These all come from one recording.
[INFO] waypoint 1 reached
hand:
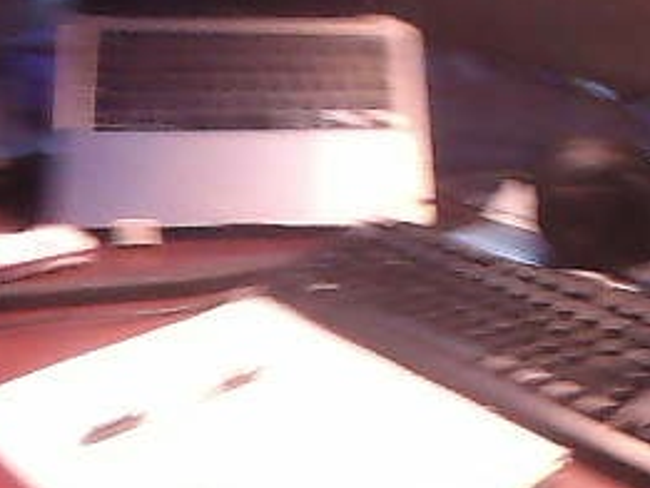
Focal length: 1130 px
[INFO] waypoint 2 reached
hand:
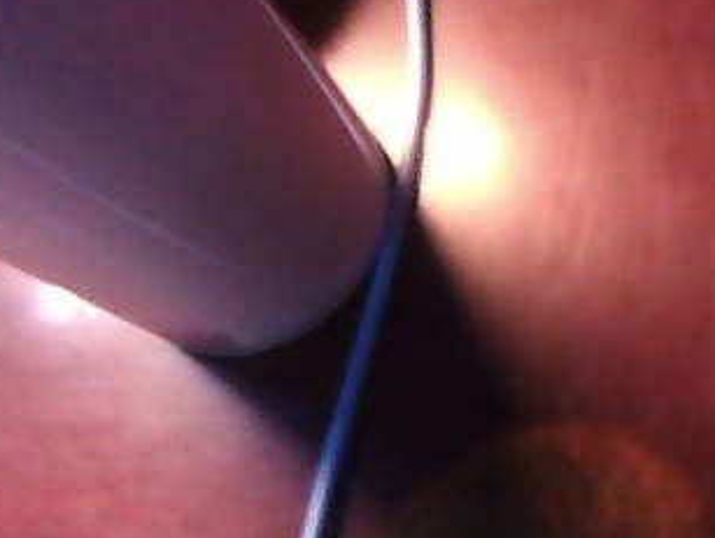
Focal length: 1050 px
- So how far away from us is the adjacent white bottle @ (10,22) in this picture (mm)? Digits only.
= 127
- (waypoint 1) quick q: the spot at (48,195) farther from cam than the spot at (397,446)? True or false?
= true
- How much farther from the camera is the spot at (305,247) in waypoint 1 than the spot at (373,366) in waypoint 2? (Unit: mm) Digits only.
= 722
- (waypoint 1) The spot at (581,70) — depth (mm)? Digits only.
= 957
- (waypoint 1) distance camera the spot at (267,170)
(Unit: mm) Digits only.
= 983
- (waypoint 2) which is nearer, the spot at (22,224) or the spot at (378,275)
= spot at (22,224)
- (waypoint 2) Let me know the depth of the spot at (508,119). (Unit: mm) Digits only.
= 221
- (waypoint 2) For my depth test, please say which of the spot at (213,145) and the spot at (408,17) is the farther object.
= spot at (408,17)
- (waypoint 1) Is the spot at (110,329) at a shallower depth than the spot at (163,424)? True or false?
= false
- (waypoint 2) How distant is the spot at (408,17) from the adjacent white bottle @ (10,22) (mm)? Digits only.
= 124
